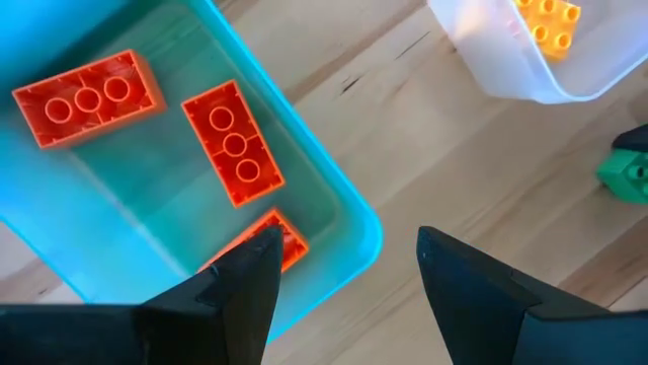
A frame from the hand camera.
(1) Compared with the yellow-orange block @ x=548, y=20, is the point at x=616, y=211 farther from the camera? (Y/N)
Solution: Y.
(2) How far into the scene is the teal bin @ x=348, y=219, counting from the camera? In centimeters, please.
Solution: 21.8cm.
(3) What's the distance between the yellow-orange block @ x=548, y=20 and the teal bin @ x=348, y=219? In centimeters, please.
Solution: 17.1cm.
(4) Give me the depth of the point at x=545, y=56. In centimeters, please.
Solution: 20.4cm.
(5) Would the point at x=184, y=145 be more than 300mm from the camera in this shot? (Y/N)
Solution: N.
